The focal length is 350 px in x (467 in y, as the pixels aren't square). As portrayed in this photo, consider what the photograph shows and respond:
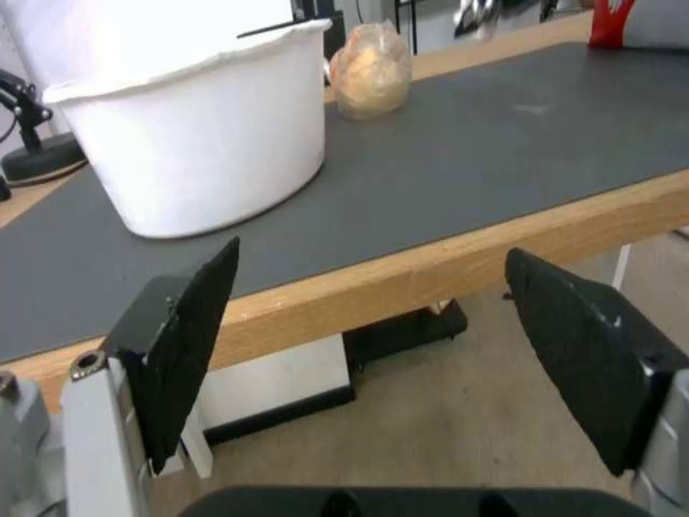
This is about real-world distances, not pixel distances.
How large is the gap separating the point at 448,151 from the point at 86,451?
1.010 ft

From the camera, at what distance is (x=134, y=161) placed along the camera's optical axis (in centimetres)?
24.5

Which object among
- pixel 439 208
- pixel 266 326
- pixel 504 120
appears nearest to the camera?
pixel 266 326

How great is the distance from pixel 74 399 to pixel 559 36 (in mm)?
783

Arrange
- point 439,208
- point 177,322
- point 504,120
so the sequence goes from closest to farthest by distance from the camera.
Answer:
point 177,322
point 439,208
point 504,120

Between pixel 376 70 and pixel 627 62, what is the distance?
0.31 m

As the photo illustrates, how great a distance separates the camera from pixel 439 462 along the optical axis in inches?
37.57

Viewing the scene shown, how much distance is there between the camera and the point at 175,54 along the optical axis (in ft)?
2.41

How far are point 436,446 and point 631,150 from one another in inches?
33.94

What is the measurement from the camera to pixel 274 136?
26.5 cm

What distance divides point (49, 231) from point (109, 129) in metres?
0.18

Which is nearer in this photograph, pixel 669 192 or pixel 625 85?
pixel 669 192

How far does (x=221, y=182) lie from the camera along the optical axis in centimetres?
25.8

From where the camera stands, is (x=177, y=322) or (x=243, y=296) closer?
(x=177, y=322)

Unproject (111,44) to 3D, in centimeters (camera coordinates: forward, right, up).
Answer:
(71.2, -47.7, 33.2)

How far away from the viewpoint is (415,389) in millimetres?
1138

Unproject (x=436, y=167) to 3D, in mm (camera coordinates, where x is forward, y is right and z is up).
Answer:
(296, 77, 59)

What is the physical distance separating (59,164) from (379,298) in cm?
61.2

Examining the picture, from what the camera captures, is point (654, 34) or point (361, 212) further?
point (654, 34)

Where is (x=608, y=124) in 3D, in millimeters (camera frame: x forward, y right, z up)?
(300, 228, 88)

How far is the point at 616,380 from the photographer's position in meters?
0.08

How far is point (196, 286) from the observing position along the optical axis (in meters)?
0.10

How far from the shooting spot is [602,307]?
8.8 cm
